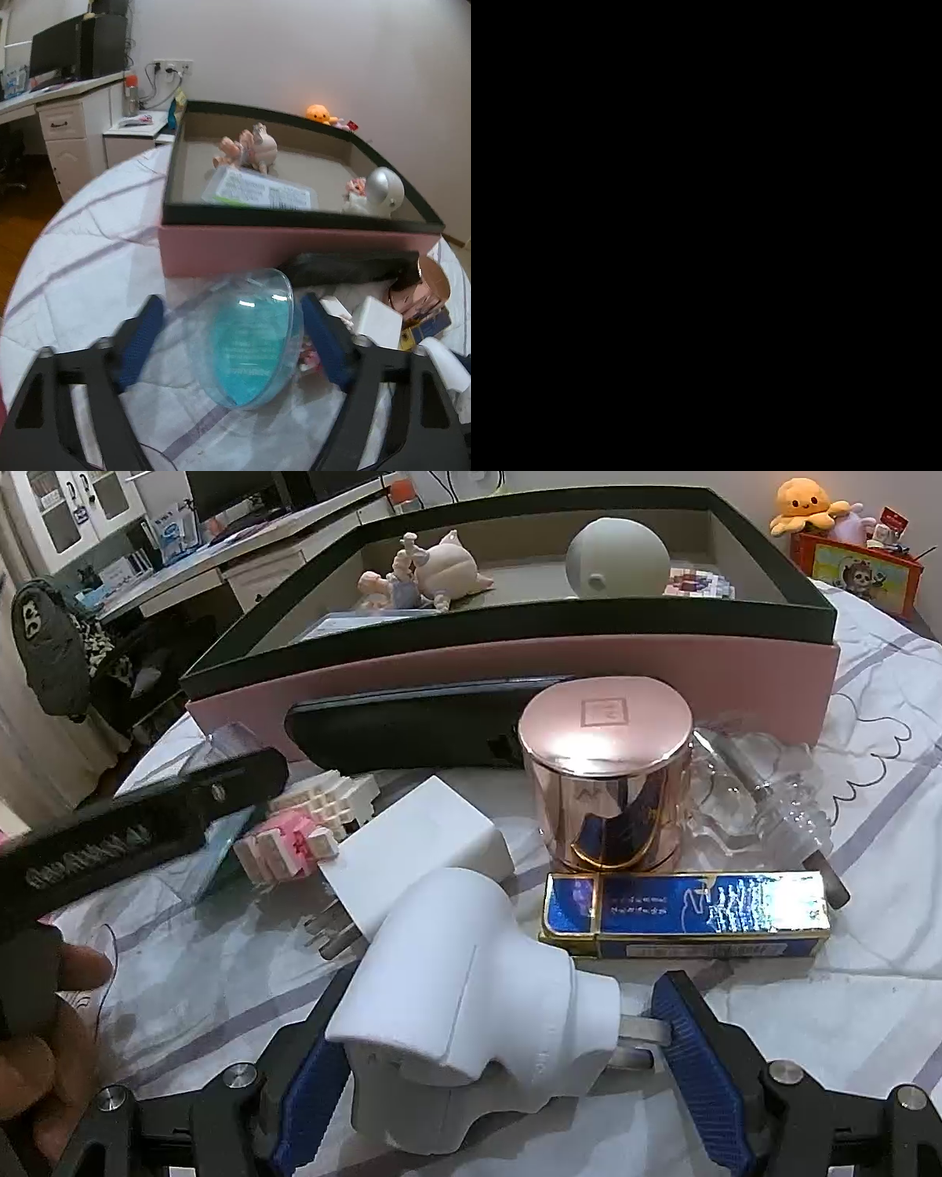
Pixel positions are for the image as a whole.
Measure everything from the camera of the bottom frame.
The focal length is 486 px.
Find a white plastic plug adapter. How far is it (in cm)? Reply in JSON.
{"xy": [472, 1009], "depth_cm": 8.2}
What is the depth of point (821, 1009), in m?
0.103
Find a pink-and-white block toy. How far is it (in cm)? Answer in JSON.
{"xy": [297, 827], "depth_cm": 14.4}
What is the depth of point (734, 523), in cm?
20.9
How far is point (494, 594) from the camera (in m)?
0.282
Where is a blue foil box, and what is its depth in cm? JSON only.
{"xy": [684, 915], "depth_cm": 11.8}
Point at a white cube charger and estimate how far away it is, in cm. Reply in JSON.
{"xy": [415, 851], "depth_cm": 14.0}
